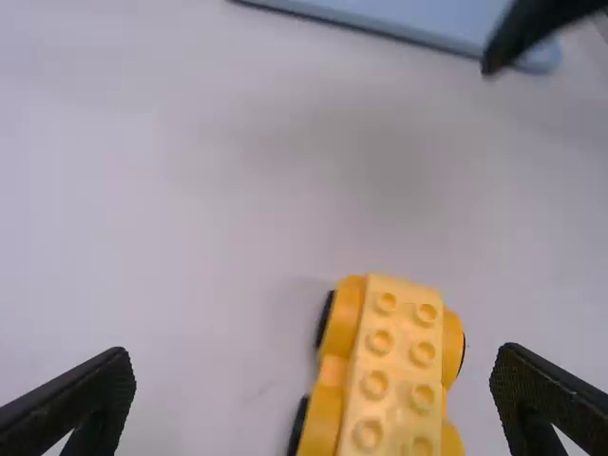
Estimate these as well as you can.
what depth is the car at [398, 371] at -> The car at [398, 371] sits about 13.1 cm away.
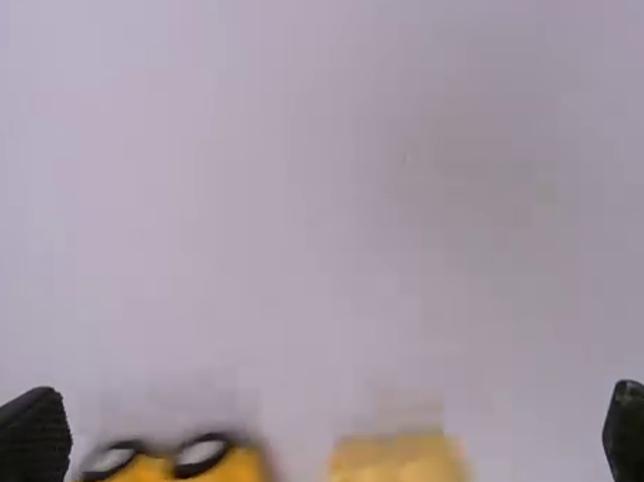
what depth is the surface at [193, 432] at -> The surface at [193, 432] sits about 25.5 cm away.
